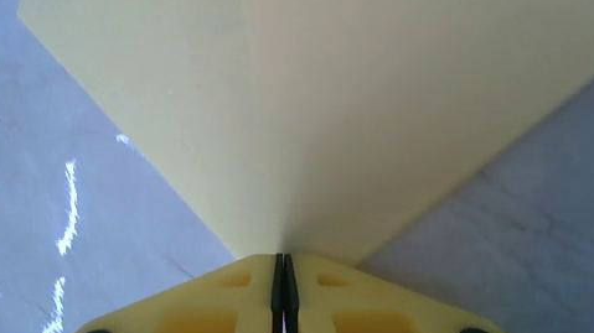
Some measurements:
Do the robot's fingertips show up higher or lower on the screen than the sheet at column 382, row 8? lower
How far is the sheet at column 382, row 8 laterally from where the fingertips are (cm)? 1.4 right
